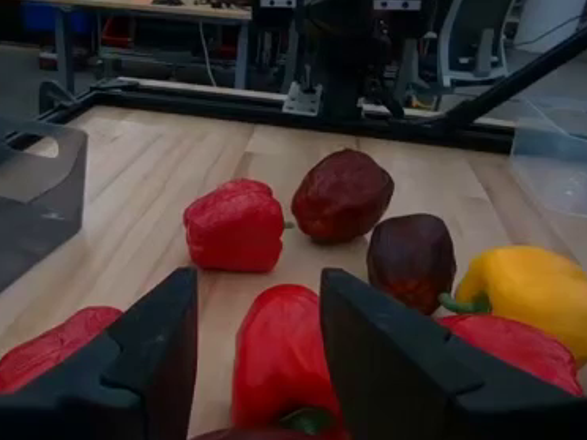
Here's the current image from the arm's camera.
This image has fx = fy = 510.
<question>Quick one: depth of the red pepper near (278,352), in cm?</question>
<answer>23.8 centimeters</answer>
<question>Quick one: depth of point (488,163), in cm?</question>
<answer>71.2 centimeters</answer>
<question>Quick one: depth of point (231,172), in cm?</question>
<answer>59.3 centimeters</answer>
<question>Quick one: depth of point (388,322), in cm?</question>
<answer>8.2 centimeters</answer>
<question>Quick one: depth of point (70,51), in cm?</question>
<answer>311.4 centimeters</answer>
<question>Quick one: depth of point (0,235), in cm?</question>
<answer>32.9 centimeters</answer>
